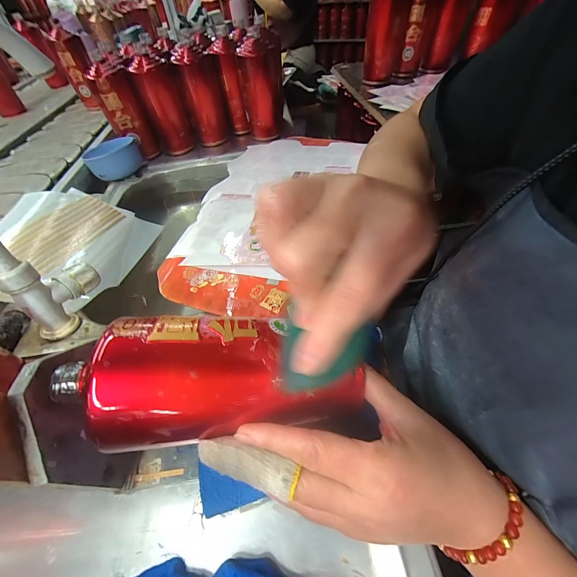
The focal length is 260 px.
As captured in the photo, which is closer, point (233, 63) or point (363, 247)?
point (363, 247)

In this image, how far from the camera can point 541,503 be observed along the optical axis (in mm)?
155

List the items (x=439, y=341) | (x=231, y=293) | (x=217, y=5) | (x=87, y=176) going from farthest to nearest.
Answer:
(x=217, y=5) → (x=87, y=176) → (x=231, y=293) → (x=439, y=341)

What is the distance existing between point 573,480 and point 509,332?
0.079m

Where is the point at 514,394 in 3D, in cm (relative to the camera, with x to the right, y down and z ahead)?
(14.0, 6.6, 16.4)

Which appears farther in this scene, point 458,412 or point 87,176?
point 87,176

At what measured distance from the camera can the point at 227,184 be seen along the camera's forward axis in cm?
51.5

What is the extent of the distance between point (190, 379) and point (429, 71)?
0.968 meters

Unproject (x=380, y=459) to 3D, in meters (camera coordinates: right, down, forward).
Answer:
(0.048, 0.089, 0.139)

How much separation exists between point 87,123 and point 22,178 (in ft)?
0.841

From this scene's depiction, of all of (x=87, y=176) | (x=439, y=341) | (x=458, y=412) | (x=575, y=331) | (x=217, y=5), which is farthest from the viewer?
(x=217, y=5)

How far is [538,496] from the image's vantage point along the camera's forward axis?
15.6 centimetres

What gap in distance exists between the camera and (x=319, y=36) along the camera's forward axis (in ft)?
7.005

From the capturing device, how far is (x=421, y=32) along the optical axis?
639 mm

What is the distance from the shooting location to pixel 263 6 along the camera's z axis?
1486mm

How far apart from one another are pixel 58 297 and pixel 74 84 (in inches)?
29.01

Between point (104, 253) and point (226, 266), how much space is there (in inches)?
9.09

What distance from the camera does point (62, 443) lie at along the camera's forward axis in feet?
0.550

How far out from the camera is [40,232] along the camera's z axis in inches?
15.84

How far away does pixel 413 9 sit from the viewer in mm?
597

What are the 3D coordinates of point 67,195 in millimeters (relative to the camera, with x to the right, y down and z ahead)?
(-389, -164, 466)

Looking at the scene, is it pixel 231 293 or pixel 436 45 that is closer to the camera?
pixel 231 293
